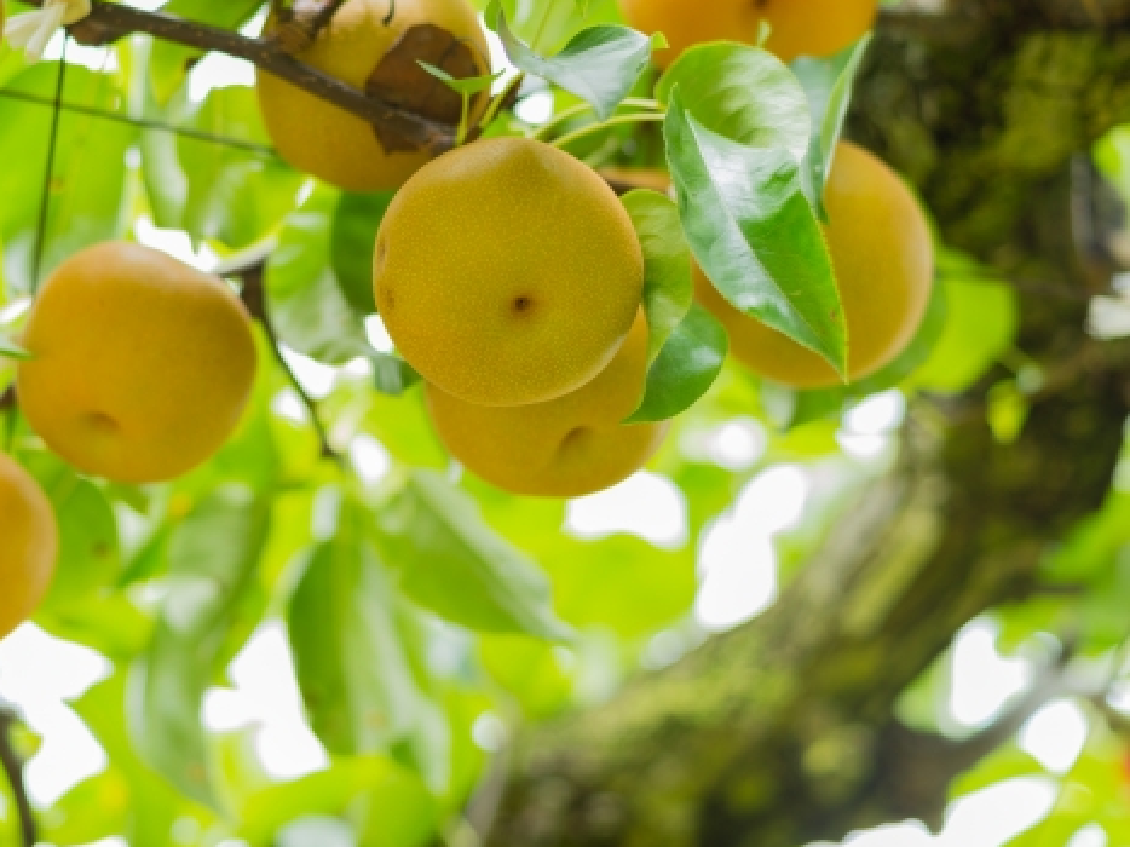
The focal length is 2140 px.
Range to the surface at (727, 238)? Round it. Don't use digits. sixty-one centimetres
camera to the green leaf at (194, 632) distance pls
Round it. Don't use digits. ninety-four centimetres
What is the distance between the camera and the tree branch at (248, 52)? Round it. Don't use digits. seventy-three centimetres
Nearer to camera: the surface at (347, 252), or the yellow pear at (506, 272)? the yellow pear at (506, 272)
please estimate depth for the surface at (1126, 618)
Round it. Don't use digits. one hundred twenty-eight centimetres
